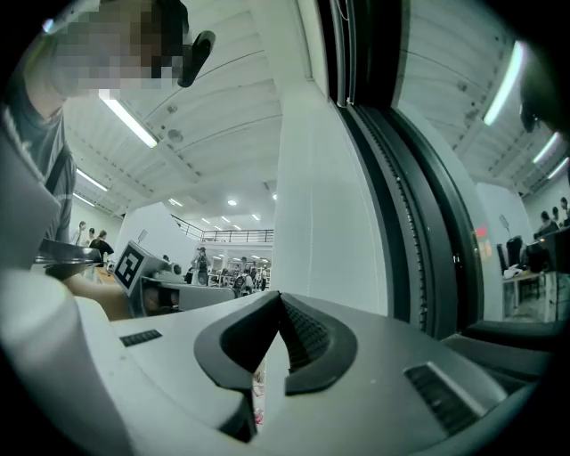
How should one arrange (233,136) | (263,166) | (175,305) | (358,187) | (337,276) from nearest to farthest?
(175,305), (337,276), (358,187), (233,136), (263,166)

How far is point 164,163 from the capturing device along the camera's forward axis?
5.478 ft

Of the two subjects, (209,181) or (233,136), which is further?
(209,181)

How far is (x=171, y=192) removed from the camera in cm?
213.4

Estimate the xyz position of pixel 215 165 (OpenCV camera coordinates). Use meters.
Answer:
(-1.037, -0.958, 1.820)

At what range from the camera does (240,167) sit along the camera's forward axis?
1.870m

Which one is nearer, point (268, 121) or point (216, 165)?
point (268, 121)

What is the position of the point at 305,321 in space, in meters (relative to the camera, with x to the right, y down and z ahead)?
(0.015, 0.063, 0.079)

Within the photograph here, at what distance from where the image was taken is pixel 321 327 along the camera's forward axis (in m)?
0.066

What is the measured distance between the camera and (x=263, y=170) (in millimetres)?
1791

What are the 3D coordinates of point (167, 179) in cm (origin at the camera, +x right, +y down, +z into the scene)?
(-222.7, -93.9, 205.1)

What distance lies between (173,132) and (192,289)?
5.309 feet

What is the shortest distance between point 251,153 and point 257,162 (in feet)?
0.557

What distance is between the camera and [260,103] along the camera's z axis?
3.363 feet

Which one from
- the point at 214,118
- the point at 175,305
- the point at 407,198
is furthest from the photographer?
the point at 214,118

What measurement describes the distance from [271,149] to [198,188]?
4.686ft

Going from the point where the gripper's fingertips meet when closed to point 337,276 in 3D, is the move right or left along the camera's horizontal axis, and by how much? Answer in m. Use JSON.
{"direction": "right", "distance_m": 0.119}

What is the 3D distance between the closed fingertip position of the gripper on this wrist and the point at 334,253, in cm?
20.1

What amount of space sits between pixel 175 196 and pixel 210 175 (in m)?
1.040

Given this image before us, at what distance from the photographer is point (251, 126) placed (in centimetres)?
127.2

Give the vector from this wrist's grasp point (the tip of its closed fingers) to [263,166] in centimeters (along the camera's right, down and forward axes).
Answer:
(-27.5, -91.5, 168.8)

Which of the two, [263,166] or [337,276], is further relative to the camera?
[263,166]

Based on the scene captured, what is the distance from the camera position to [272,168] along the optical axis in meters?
1.769

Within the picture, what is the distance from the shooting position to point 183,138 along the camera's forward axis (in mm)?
1039

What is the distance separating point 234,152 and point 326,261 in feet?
6.144

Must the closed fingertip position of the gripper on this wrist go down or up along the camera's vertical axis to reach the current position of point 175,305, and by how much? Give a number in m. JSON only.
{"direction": "down", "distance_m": 0.042}

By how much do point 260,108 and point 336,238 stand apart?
4.894 ft
